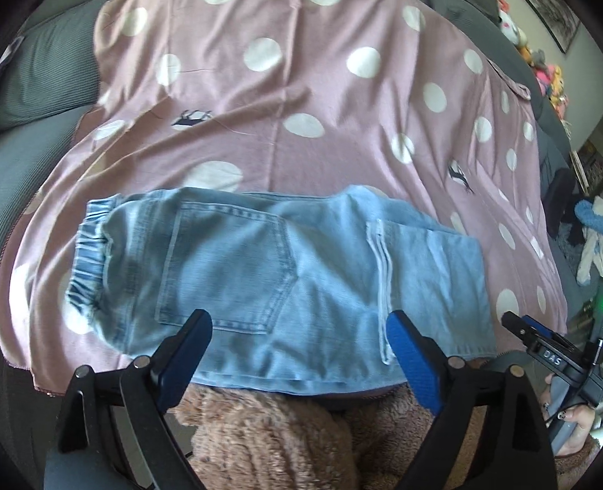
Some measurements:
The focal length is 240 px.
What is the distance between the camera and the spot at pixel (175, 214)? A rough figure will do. Roughly 16 cm.
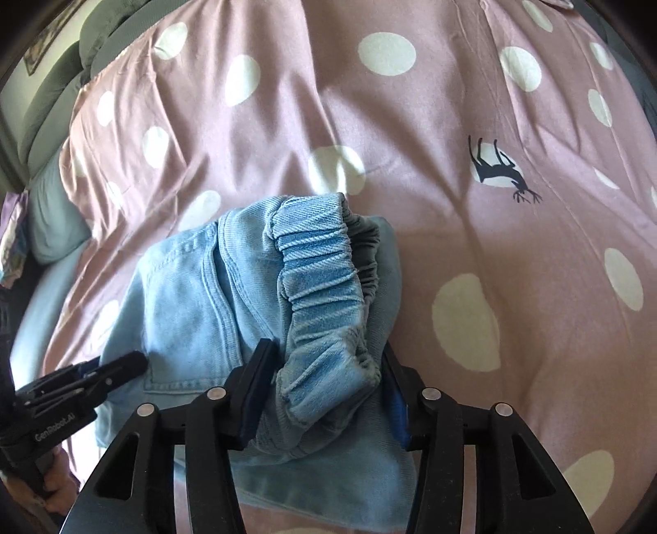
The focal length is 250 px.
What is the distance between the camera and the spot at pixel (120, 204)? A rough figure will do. Roughly 39 cm.
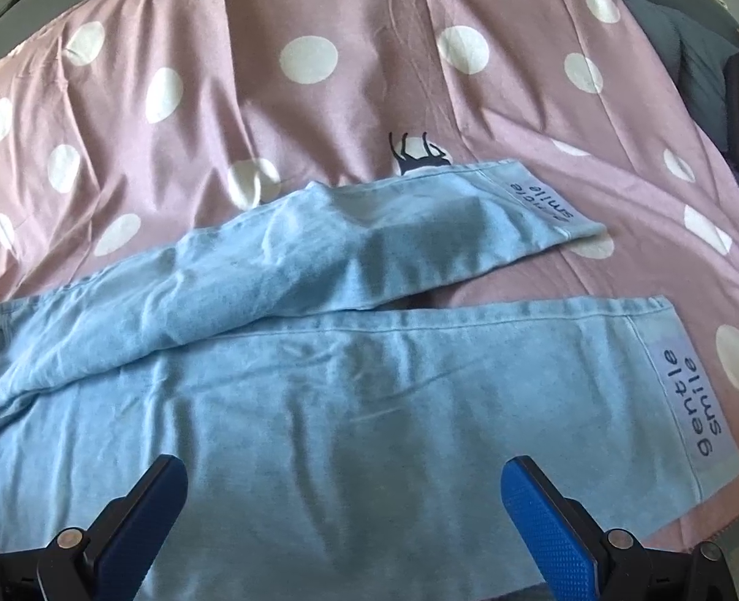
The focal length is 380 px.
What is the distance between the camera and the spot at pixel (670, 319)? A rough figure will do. Roughly 21 cm.
